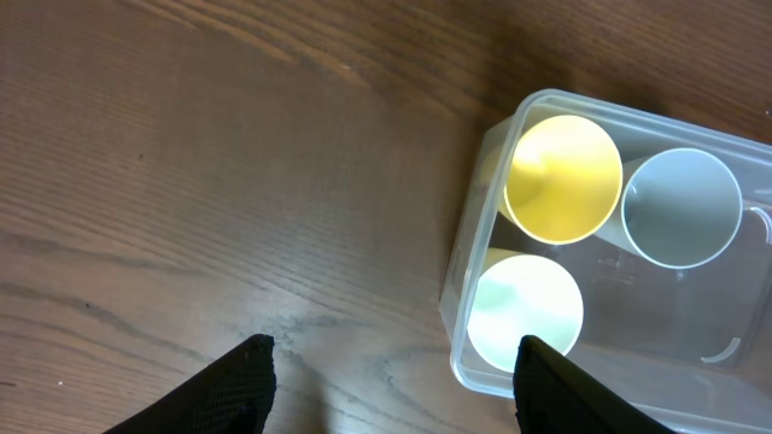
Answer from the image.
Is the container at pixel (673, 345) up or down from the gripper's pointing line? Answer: Down
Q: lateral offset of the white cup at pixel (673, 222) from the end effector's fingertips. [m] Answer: 0.211 m right
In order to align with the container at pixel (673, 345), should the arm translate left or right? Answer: Right
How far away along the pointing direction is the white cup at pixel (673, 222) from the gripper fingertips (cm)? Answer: 18.7 cm
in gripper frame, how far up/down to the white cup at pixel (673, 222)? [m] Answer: 0.058 m down
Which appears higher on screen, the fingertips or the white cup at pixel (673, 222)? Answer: The white cup at pixel (673, 222)
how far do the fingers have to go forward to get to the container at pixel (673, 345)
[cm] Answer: 19.6 cm
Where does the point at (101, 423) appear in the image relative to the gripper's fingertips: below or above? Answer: Below
